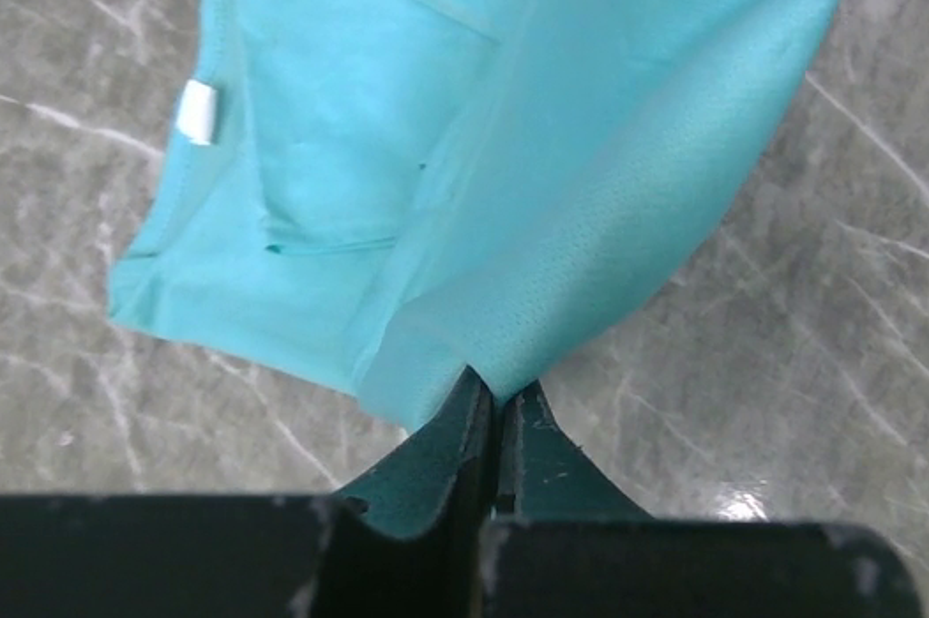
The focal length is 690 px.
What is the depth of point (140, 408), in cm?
33.2
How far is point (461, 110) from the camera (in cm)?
31.9
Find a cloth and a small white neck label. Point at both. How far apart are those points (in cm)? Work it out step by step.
Cloth: pixel (590, 13), depth ~ 18.6 cm
Small white neck label: pixel (202, 97), depth ~ 33.0 cm
Difference across the image ~ 17.6 cm
Depth difference = 33.0 - 18.6 = 14.4 cm
Distance = sqrt(difference across the image**2 + depth difference**2) = sqrt(17.6**2 + 14.4**2) = 22.7 cm
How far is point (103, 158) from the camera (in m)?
0.347
